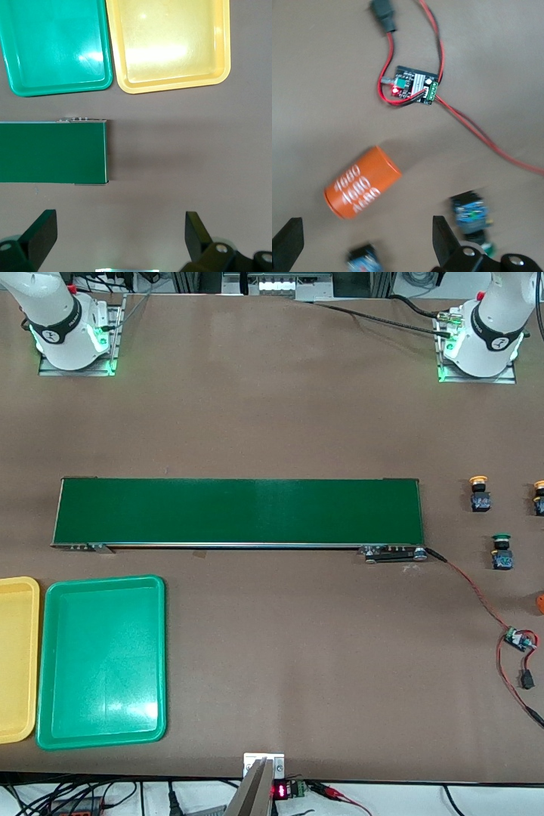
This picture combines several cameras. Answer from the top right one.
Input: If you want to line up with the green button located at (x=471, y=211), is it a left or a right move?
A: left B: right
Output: B
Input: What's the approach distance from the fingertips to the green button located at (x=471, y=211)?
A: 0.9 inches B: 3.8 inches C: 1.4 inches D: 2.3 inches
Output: B
